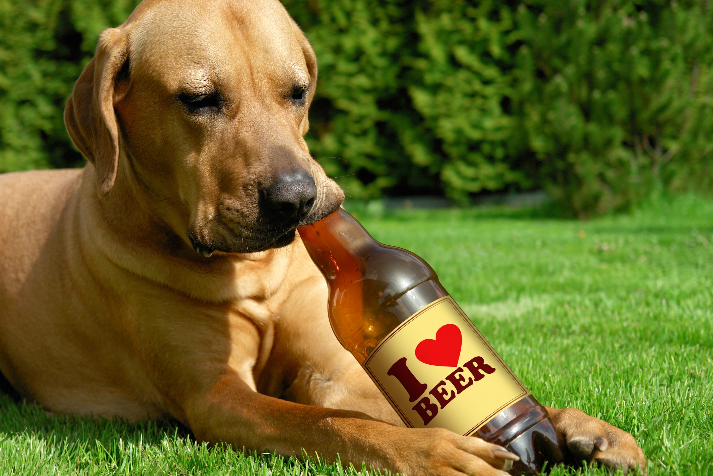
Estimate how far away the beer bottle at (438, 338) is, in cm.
98.2
